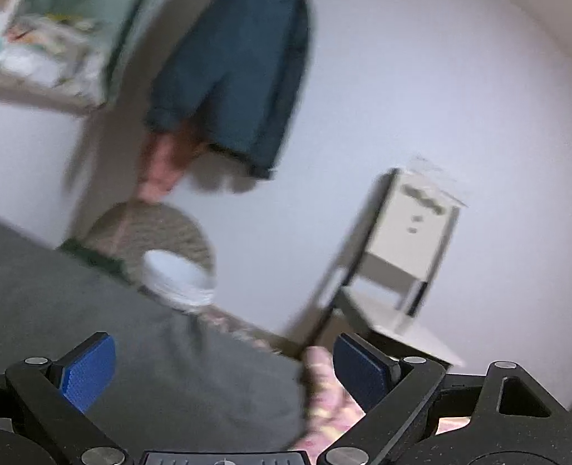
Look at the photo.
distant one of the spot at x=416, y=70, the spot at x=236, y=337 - The spot at x=416, y=70.
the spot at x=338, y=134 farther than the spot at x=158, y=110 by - 2.1 feet.
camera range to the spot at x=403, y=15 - 4.9 feet.
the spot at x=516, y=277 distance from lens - 5.9 feet.
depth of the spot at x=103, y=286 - 1.3 feet.
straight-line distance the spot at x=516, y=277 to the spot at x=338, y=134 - 3.7 feet.
